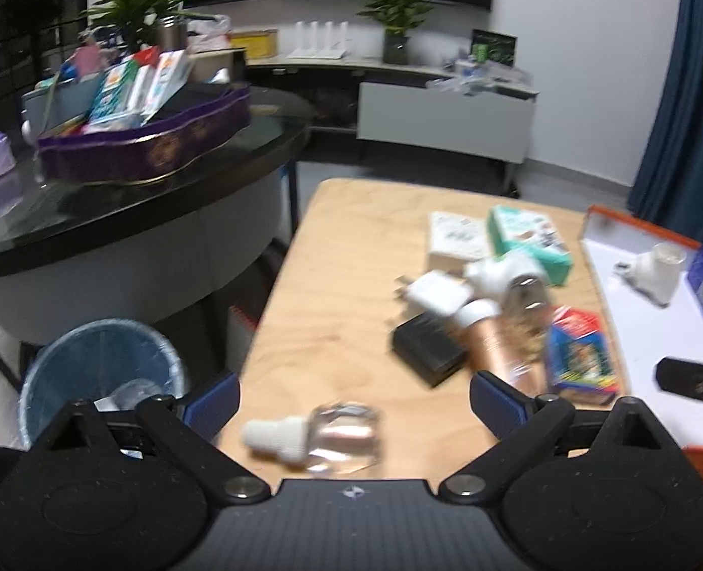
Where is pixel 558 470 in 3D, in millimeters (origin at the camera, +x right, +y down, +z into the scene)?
(38, 34, 56)

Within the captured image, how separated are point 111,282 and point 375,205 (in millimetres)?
330

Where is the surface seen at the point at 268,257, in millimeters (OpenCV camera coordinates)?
(-212, -71, 941)

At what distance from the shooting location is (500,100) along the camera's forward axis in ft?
3.470

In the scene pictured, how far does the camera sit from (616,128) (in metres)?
1.349

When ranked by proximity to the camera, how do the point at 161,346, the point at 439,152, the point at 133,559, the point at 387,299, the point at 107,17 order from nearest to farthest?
the point at 133,559 < the point at 387,299 < the point at 161,346 < the point at 107,17 < the point at 439,152

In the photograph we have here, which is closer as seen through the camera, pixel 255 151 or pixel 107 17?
pixel 255 151

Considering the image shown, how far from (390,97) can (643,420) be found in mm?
1234

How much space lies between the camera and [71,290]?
0.358 meters

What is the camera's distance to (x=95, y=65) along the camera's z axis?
40.0 centimetres

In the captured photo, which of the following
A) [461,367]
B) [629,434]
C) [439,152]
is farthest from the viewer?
[439,152]

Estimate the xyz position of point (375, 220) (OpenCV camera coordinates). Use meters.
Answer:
(0.026, -0.071, 0.405)

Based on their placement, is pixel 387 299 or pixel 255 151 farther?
pixel 255 151

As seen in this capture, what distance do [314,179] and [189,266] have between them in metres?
0.971

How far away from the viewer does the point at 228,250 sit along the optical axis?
0.510 meters

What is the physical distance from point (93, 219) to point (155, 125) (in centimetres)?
11.0

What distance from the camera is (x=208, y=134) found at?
38.7cm

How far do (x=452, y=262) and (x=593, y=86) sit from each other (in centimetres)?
163.6

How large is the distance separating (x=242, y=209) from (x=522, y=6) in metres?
1.508

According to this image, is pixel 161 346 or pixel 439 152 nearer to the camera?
pixel 161 346

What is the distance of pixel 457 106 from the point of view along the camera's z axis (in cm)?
110.1

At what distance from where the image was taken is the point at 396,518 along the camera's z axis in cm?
5.0

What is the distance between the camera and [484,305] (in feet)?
0.831
